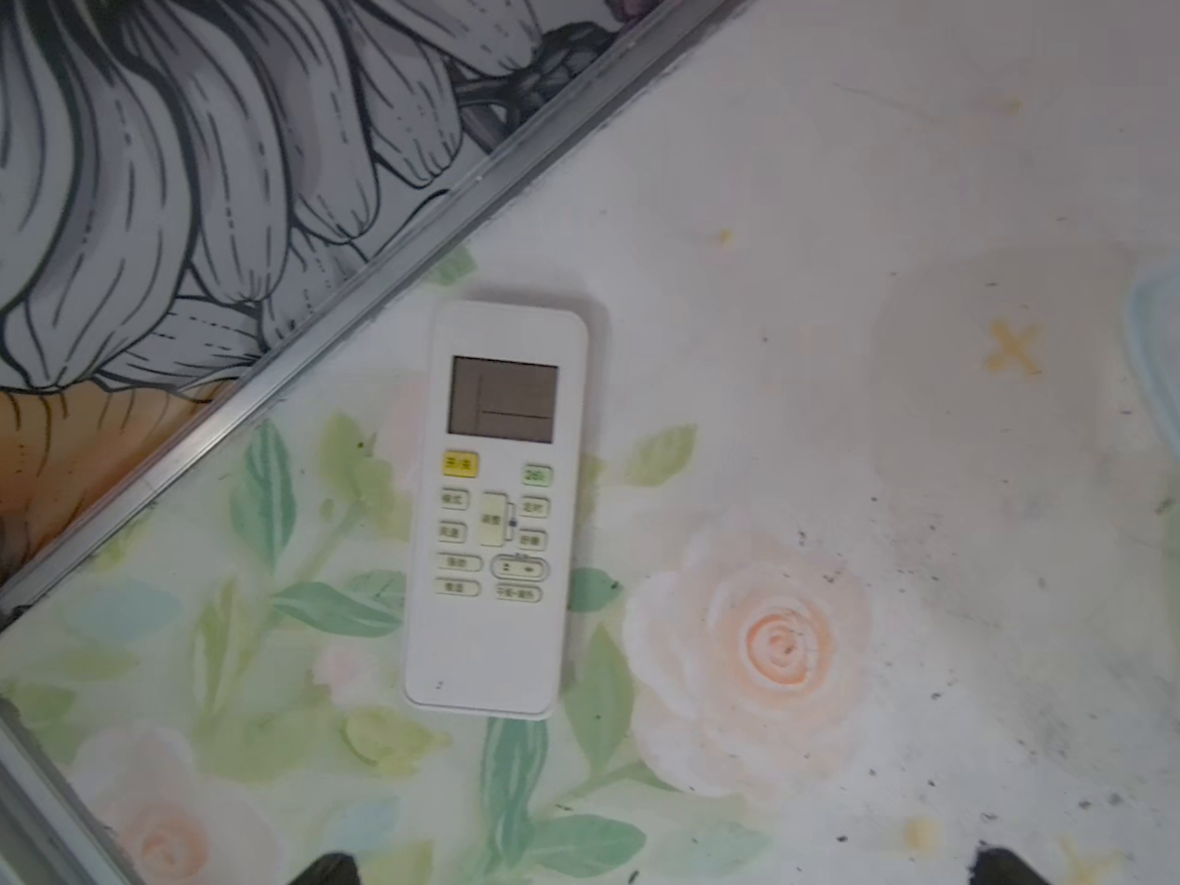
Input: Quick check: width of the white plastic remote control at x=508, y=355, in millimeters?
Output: 53 mm
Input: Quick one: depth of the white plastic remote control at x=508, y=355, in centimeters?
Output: 21.3 cm
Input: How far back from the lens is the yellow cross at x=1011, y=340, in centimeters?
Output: 23.0 cm
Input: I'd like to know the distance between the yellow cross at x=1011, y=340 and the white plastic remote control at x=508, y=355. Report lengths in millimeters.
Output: 181 mm
